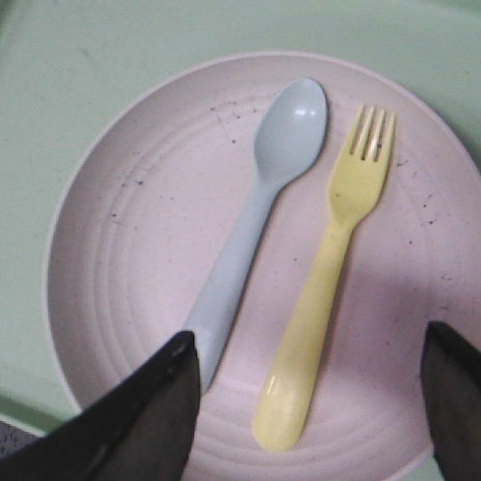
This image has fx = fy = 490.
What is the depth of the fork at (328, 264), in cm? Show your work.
Real span ≈ 16.0 cm
Edge pixels: (268, 449), (380, 109)
Span in the image = sqrt((380 - 268)^2 + (449 - 109)^2) = 358 px
Distance = focal length * real span / span in the image = 490 * 16.0 / 358 = 21.9 cm
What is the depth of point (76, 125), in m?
0.258
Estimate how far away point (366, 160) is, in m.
0.235
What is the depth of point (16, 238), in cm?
24.9
